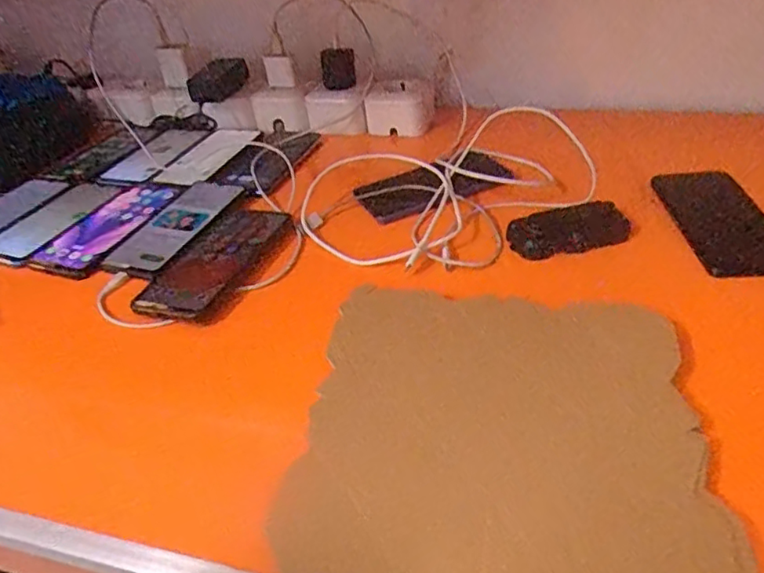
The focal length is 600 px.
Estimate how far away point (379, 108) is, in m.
0.79
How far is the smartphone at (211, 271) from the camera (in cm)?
57.8
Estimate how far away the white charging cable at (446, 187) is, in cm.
61.8
